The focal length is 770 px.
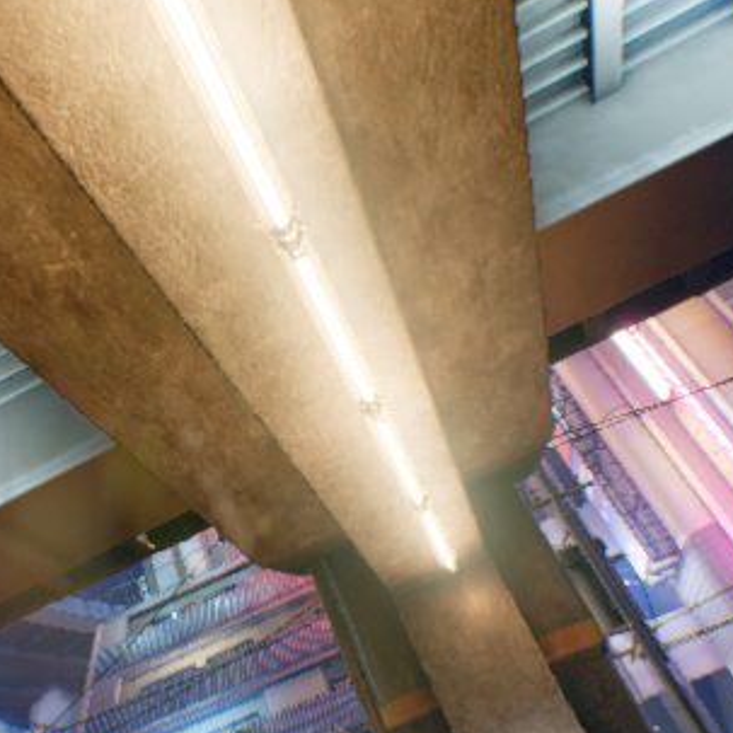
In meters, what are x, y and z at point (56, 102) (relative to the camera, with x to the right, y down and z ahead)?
(-1.66, -1.39, 3.96)

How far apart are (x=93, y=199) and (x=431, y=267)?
353 centimetres

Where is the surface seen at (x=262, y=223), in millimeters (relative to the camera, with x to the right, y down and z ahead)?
(-727, -933, 5154)

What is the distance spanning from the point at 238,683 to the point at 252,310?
924 inches

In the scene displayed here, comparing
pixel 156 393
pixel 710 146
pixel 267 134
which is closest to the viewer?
pixel 267 134

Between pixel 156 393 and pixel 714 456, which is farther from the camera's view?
pixel 714 456

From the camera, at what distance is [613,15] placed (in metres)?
8.77

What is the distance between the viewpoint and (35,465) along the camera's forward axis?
8842mm

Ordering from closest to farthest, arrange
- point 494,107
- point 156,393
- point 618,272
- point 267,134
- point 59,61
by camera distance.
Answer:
point 59,61 < point 267,134 < point 494,107 < point 156,393 < point 618,272

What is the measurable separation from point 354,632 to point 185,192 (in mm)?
8827

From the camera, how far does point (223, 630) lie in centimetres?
2911

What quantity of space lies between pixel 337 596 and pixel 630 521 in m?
19.8

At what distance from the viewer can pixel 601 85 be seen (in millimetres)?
9440

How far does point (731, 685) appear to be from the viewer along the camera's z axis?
1075 inches

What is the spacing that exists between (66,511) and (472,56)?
7021 mm

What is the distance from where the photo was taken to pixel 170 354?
21.9ft

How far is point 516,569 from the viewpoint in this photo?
11.7 m

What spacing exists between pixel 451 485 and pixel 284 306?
4.32 m

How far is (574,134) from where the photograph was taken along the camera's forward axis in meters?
9.46

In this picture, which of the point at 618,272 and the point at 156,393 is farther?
the point at 618,272

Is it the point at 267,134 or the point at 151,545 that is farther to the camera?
the point at 151,545

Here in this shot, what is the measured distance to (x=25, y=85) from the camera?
3.82 metres

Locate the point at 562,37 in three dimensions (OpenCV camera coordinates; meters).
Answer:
(1.98, -3.51, 9.15)
